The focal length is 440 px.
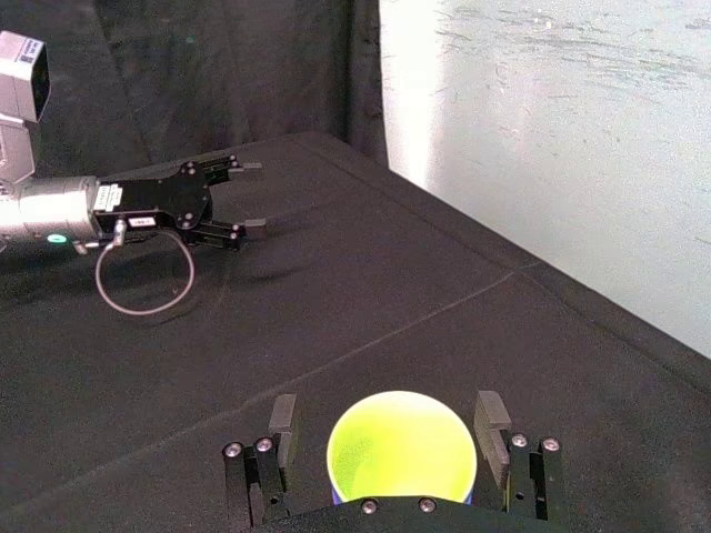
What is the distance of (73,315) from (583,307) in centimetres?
50.3

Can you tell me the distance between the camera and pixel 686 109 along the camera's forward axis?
1.759ft

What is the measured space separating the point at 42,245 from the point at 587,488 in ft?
2.127

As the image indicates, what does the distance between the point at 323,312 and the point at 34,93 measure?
0.276 m

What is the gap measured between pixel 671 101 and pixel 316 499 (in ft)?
2.026

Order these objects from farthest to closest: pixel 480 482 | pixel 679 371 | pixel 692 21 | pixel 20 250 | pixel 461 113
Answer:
pixel 461 113 > pixel 20 250 > pixel 692 21 > pixel 679 371 > pixel 480 482

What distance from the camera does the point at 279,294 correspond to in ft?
1.485

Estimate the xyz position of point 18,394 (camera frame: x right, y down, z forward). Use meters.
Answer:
(-0.287, 0.102, 0.364)

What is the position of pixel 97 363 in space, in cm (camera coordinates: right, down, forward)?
(-23.4, 8.0, 38.7)

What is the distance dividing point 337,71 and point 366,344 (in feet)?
2.210

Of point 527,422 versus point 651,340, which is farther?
point 651,340

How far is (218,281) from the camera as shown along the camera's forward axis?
0.477 m

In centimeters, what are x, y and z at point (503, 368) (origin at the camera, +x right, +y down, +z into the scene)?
(11.7, 7.7, 35.6)

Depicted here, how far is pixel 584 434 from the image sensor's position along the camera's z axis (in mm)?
302

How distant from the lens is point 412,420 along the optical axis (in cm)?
22.3

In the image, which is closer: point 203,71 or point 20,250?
point 20,250

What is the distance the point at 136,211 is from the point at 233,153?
447 mm

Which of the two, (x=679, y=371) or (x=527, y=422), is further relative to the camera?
(x=679, y=371)

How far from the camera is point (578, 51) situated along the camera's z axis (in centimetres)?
63.8

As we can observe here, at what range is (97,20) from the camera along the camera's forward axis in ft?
2.090

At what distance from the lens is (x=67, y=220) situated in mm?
371

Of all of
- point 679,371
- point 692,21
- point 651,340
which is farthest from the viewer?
point 692,21

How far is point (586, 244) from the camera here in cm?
73.3
